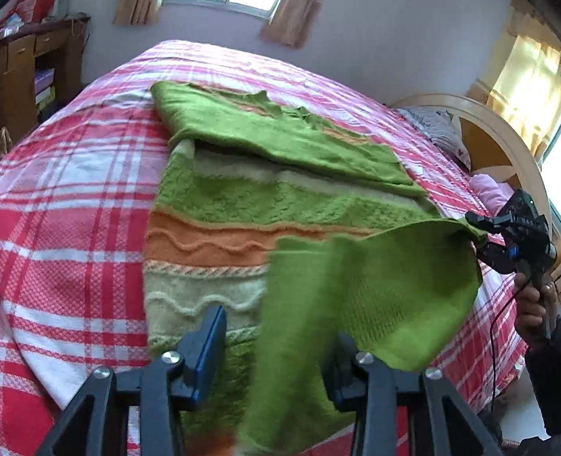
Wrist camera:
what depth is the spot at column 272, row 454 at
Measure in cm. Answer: 7.5
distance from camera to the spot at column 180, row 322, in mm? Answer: 105
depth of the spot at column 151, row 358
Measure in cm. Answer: 8.7
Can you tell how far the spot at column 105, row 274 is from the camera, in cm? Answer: 10.5
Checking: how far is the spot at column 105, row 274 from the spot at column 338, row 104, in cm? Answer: 75.7
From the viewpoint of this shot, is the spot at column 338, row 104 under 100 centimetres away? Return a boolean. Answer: True
